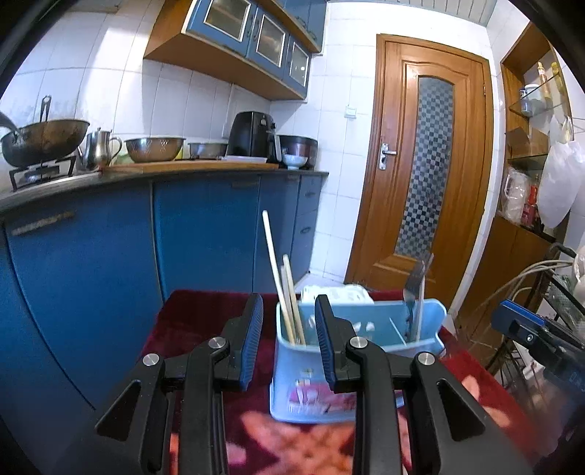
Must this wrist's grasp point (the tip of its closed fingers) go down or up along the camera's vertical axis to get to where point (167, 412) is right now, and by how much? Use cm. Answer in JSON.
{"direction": "down", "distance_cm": 2.4}

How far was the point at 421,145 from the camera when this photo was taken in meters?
1.182

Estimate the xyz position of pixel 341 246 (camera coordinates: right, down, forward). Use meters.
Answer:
(0.361, 0.015, 1.618)

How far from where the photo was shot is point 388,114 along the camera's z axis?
1.207 meters

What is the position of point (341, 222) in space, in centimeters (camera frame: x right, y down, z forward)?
(35.4, -15.2, 157.0)

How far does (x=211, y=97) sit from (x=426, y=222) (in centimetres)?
154.8

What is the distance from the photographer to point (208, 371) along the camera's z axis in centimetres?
6.2

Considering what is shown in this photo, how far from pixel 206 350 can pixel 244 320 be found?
0.084 ft

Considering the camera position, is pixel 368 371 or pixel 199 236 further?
pixel 199 236

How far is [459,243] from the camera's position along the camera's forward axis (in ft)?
3.977

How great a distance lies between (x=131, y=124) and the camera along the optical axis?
68.1cm

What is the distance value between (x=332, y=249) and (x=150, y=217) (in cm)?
135.4

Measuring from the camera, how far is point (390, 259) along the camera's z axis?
4.832 feet

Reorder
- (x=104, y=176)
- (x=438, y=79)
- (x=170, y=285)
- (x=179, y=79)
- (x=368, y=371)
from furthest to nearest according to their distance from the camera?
(x=438, y=79), (x=179, y=79), (x=170, y=285), (x=104, y=176), (x=368, y=371)

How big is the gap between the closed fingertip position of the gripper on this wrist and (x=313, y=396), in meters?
0.121

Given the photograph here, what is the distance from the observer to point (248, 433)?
0.175 m

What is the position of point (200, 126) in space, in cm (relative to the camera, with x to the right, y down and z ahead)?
(-50.5, -64.9, 104.3)

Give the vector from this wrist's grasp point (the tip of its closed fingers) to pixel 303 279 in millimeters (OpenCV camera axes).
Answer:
(89, 230, 1546)

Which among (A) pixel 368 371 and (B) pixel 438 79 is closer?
(A) pixel 368 371

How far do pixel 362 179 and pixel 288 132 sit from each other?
655 mm

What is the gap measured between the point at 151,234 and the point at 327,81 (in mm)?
1538

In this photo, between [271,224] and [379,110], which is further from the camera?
[379,110]

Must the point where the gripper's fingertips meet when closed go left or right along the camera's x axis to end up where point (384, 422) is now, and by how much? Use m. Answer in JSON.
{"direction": "right", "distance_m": 0.024}

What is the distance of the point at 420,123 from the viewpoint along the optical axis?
113.6cm

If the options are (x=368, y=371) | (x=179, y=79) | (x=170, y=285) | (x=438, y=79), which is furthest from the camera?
(x=438, y=79)

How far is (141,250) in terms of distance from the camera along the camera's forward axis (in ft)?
1.507

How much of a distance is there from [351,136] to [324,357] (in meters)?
1.549
